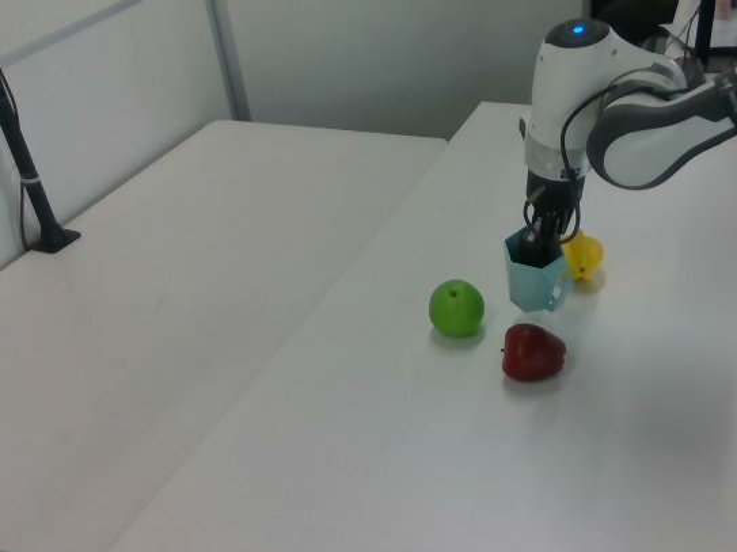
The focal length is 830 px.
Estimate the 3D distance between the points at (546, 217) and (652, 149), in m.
0.232
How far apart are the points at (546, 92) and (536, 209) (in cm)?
17.3
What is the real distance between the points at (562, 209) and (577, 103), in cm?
16.1
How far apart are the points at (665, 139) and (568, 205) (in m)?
0.219
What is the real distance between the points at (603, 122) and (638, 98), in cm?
4.6
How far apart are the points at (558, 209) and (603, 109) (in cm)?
17.7
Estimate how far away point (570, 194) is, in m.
1.049
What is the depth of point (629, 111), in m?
0.866
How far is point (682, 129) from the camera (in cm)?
85.0
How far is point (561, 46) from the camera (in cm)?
90.8
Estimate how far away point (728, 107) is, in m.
0.828
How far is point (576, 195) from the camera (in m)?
1.057
